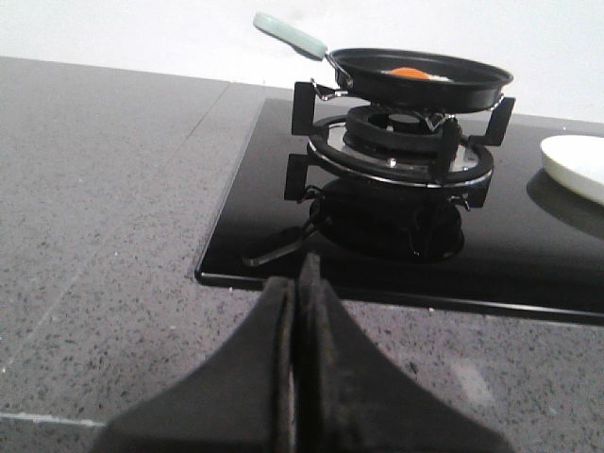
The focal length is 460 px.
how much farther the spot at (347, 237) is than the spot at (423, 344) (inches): 3
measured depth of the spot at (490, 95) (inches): 15
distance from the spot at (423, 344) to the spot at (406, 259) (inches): 3
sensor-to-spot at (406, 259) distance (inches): 11
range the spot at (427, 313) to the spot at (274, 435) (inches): 8
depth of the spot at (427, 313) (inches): 10
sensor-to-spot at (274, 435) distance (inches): 2
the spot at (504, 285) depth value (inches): 10
